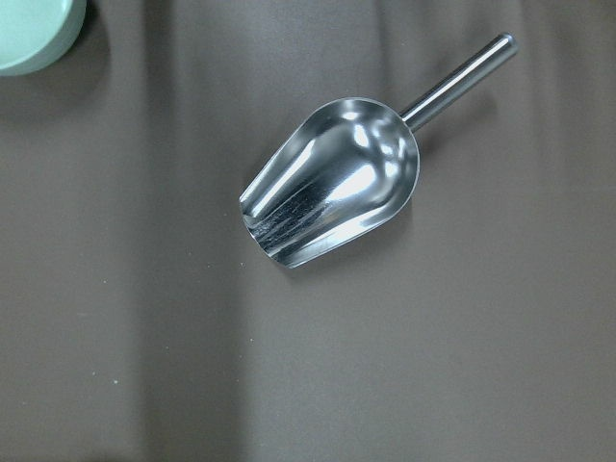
Calculate the distance from the metal scoop at pixel (332, 192) to the point at (468, 192). Measure in mm. Answer 'NOT_FOUND' if you can't see it.
115
